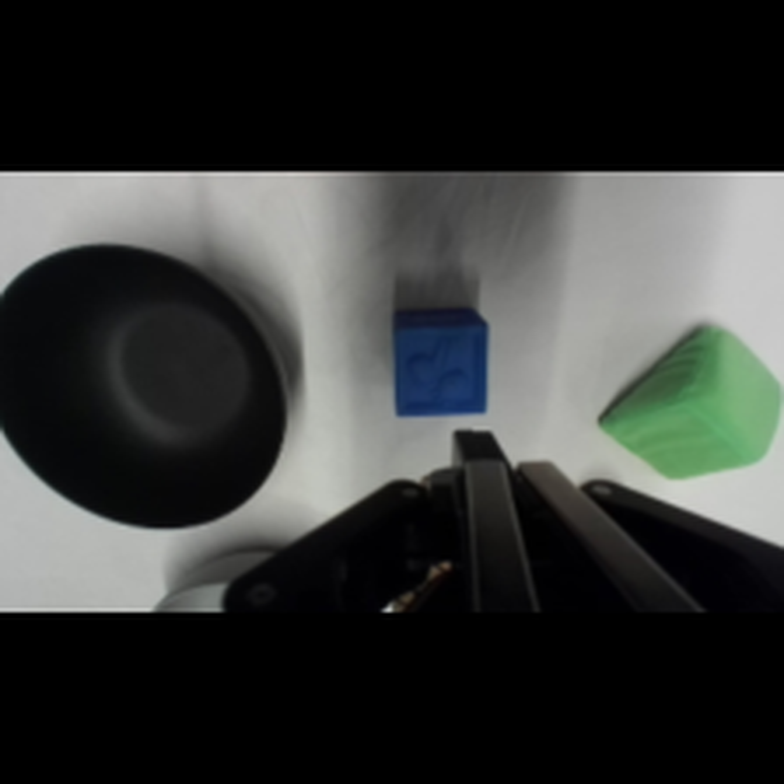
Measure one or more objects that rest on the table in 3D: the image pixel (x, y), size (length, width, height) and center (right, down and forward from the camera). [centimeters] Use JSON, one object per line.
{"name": "blue block", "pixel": [442, 358], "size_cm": [5.9, 5.4, 5.4], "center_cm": [3.0, -2.3, 27.4]}

